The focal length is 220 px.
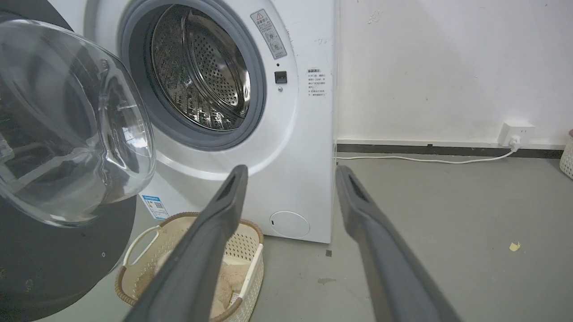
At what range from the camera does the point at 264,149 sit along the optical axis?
0.504m

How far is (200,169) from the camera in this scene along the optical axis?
1.928 ft

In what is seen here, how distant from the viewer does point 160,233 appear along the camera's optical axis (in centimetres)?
56.5

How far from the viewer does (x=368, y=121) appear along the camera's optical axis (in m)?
0.943

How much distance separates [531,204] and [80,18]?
1312 mm

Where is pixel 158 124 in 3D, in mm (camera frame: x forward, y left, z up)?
(541, 315, 85)

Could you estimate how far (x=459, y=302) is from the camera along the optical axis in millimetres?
480

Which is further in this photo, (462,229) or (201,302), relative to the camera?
(462,229)

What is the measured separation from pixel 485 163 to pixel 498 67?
37.0cm

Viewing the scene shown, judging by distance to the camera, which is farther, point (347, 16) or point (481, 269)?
point (347, 16)

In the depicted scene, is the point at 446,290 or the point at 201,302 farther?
the point at 446,290

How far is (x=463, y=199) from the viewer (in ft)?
2.393

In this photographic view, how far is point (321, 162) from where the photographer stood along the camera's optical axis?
1.532 ft

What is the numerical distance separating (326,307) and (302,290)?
0.225 ft

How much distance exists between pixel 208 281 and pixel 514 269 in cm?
78.5

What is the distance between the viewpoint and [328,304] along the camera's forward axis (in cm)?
51.3

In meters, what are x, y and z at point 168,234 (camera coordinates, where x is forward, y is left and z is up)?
(0.584, 0.314, -0.203)

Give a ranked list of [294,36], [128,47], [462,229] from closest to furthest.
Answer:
[294,36] < [128,47] < [462,229]

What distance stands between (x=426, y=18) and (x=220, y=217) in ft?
3.063

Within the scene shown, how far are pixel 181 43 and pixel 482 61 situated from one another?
3.232ft

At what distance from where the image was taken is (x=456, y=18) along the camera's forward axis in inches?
27.14

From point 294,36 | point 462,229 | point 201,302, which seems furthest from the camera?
point 462,229

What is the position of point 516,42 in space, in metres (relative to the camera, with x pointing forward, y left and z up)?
(0.681, -0.765, 0.385)
